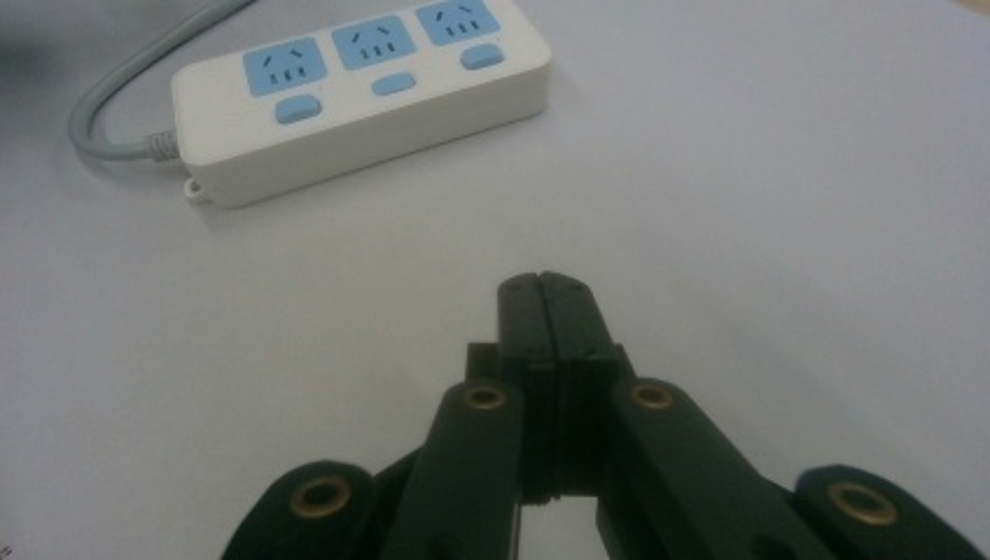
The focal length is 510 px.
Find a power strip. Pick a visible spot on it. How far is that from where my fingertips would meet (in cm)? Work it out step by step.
Where the fingertips would meet: pixel (534, 309), depth ~ 11.2 cm
Power strip: pixel (311, 106), depth ~ 21.3 cm
Forward = object depth - fingertip depth = 21.3 - 11.2 = 10.1 cm
Right of the fingertips ~ -8.6 cm
Down from the fingertips ~ -8.0 cm
Total distance = sqrt(forward**2 + right**2 + down**2) = sqrt(10.1**2 + (-8.6)**2 + (-8.0)**2) = 15.5 cm
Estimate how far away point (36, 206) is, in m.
0.228
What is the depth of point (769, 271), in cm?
20.6
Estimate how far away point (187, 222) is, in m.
0.223
